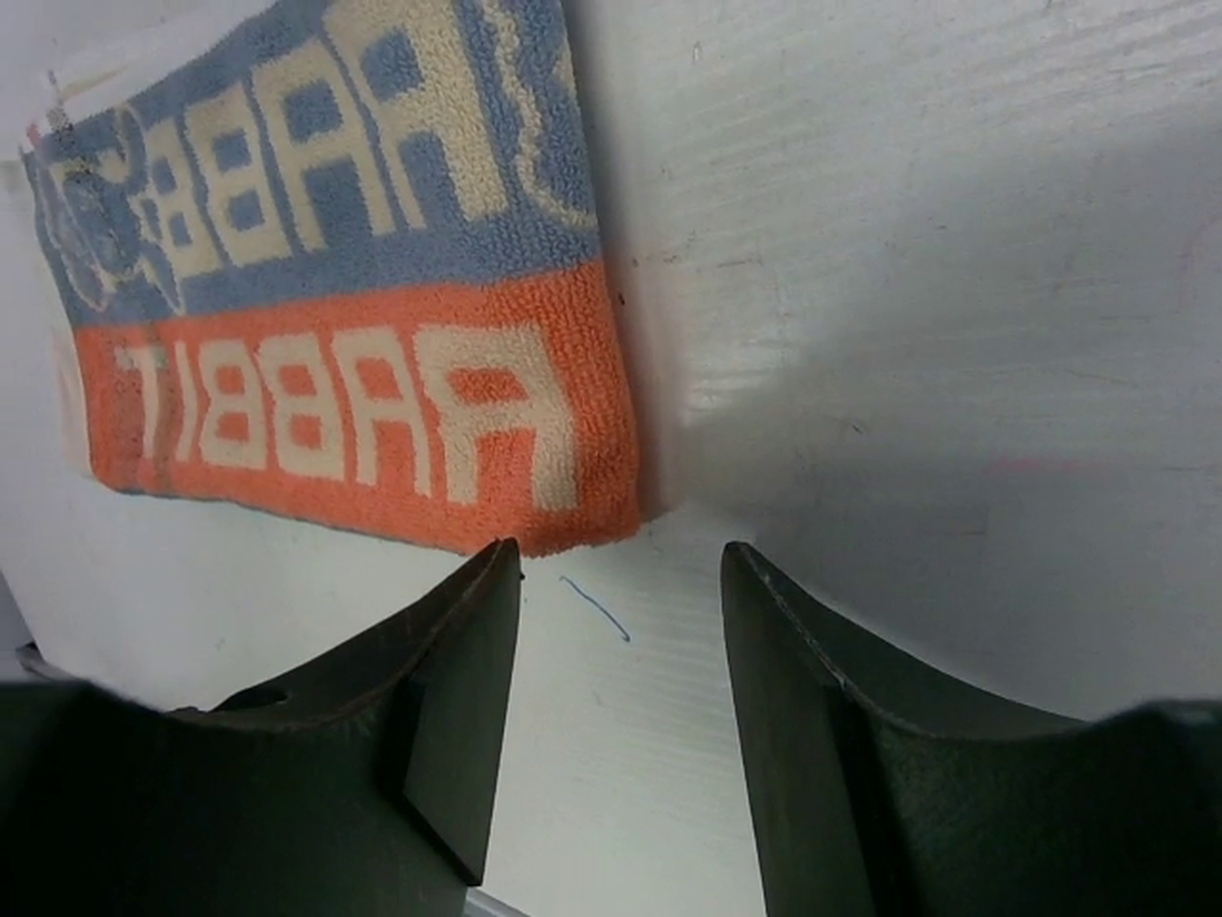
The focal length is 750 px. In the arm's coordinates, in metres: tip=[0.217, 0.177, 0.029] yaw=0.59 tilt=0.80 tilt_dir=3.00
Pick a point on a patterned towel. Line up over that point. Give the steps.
Patterned towel: pixel (319, 247)
Spot straight below the gripper: (675, 526)
Gap right in the picture: about -0.086 m
Gap up in the picture: about 0.056 m
Picture right, in the arm's axes = (cos(yaw), sin(yaw)) = (cos(0.59), sin(0.59)) = (0.831, 0.556)
Picture up, in the arm's axes = (-sin(yaw), cos(yaw)) = (-0.556, 0.831)
Move = gap right * picture right + gap up * picture up = -0.086 * (0.831, 0.556) + 0.056 * (-0.556, 0.831) = (-0.103, -0.001) m
New position = tip + move = (0.217, 0.177) + (-0.103, -0.001) = (0.114, 0.176) m
Distance to move = sqrt((-0.103)^2 + (-0.001)^2) = 0.103 m
Already lined up (within 0.02 m)? 0.103 >= 0.02, so no
